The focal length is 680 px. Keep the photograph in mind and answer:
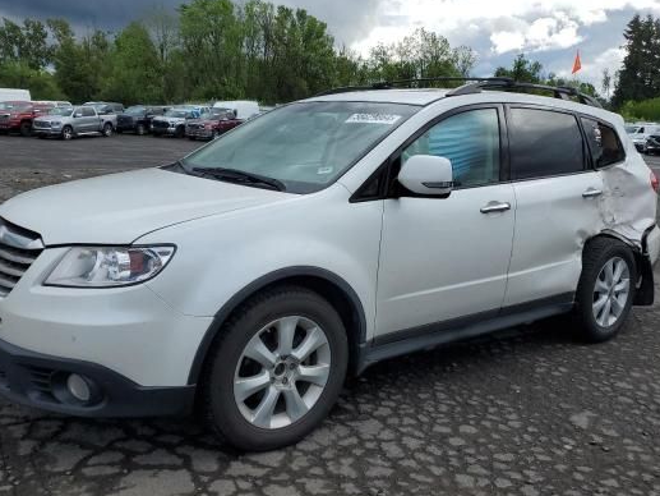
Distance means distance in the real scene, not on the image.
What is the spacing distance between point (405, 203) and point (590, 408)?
5.07ft

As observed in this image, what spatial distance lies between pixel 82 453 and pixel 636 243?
3.90m

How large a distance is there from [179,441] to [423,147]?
6.33 feet

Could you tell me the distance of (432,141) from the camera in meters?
3.69

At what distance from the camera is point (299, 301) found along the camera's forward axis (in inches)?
118

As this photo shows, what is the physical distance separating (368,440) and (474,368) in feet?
4.04

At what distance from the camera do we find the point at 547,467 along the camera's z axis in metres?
3.06

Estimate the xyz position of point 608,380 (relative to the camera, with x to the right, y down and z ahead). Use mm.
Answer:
(1693, 804, 4130)

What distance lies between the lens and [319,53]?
6055 cm

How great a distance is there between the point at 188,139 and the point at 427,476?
3510cm

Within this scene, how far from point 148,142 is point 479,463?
31.1 meters

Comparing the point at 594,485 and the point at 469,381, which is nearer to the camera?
the point at 594,485

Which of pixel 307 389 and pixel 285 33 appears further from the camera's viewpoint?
pixel 285 33

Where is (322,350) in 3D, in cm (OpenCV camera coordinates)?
(-4, 48, 318)

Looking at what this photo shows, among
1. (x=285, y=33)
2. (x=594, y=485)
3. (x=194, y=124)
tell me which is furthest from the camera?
(x=285, y=33)

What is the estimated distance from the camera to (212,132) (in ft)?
112

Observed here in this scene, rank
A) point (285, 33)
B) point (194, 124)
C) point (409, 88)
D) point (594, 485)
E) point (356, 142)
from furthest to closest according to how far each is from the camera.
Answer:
1. point (285, 33)
2. point (194, 124)
3. point (409, 88)
4. point (356, 142)
5. point (594, 485)

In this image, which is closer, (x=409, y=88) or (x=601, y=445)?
(x=601, y=445)

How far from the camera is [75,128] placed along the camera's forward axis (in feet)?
103

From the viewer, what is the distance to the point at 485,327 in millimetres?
3986

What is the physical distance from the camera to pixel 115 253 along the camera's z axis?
8.86 ft

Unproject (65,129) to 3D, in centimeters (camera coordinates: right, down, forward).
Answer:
(-1184, -529, 3052)

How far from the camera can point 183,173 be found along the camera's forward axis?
3.88 m
